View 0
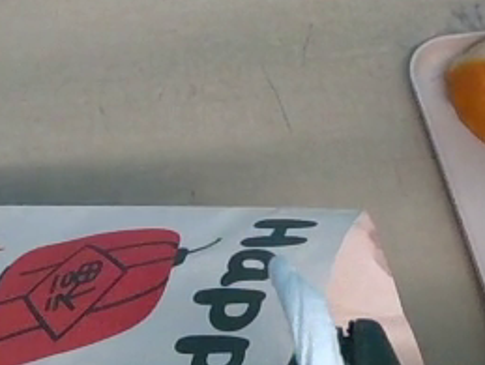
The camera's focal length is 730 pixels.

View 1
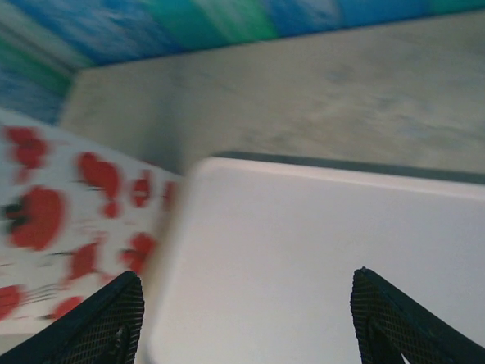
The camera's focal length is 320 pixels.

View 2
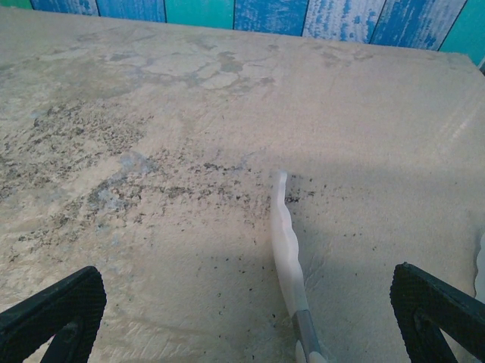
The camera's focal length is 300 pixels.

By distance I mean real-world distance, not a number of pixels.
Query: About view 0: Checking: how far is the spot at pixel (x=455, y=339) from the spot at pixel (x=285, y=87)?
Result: The spot at pixel (x=455, y=339) and the spot at pixel (x=285, y=87) sit about 19.4 centimetres from each other.
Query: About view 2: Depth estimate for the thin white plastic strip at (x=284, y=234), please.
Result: The estimated depth of the thin white plastic strip at (x=284, y=234) from the camera is 19.6 centimetres.
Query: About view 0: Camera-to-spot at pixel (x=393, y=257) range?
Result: Relative to the camera, the spot at pixel (x=393, y=257) sits at a depth of 40.1 centimetres.
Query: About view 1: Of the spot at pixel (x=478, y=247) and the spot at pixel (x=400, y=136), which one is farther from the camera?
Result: From the camera's viewpoint, the farther of the spot at pixel (x=400, y=136) and the spot at pixel (x=478, y=247) is the spot at pixel (x=400, y=136).
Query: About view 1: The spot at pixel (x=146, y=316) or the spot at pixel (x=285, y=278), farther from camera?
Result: From the camera's viewpoint, the farther of the spot at pixel (x=146, y=316) and the spot at pixel (x=285, y=278) is the spot at pixel (x=146, y=316).
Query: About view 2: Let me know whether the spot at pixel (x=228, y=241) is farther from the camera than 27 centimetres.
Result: No
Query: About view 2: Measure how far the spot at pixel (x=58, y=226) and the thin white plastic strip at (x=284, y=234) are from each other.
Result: The real-world distance between the spot at pixel (x=58, y=226) and the thin white plastic strip at (x=284, y=234) is approximately 14.7 centimetres.
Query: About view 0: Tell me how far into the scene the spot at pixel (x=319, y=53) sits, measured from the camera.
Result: From where the picture was taken, the spot at pixel (x=319, y=53) is about 49.1 centimetres away.
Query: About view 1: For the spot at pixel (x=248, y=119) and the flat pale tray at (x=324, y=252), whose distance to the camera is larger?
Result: Of the spot at pixel (x=248, y=119) and the flat pale tray at (x=324, y=252), the one farther from the camera is the spot at pixel (x=248, y=119).
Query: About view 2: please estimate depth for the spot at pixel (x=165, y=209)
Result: The spot at pixel (x=165, y=209) has a depth from the camera of 20.4 centimetres.
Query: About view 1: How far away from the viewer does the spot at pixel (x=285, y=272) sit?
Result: The spot at pixel (x=285, y=272) appears at a camera distance of 32.8 centimetres.
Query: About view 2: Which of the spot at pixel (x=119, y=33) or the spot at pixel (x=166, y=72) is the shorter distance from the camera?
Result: The nearer to the camera, of the spot at pixel (x=119, y=33) and the spot at pixel (x=166, y=72), is the spot at pixel (x=166, y=72).
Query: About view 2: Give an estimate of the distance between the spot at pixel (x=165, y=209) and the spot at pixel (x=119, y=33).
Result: The direct distance between the spot at pixel (x=165, y=209) and the spot at pixel (x=119, y=33) works out to 28.0 centimetres.
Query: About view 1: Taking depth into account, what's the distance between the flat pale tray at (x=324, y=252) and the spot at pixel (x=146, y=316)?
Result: The Euclidean distance from the flat pale tray at (x=324, y=252) to the spot at pixel (x=146, y=316) measures 24.3 centimetres.
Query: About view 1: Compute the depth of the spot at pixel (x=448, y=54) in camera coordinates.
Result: The spot at pixel (x=448, y=54) has a depth from the camera of 30.9 centimetres.
